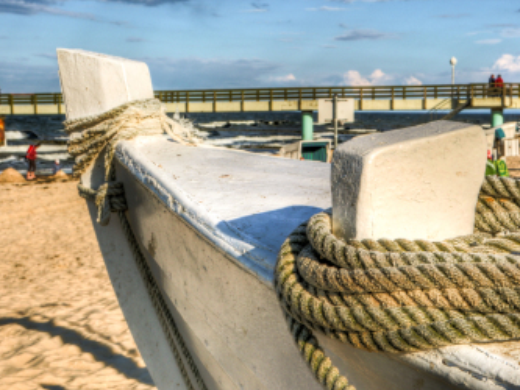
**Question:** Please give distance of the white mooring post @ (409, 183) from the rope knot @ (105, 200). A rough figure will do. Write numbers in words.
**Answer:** eighty-two centimetres

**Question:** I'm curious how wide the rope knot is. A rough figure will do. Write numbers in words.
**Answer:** eight centimetres

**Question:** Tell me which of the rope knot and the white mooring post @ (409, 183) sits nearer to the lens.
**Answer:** the white mooring post

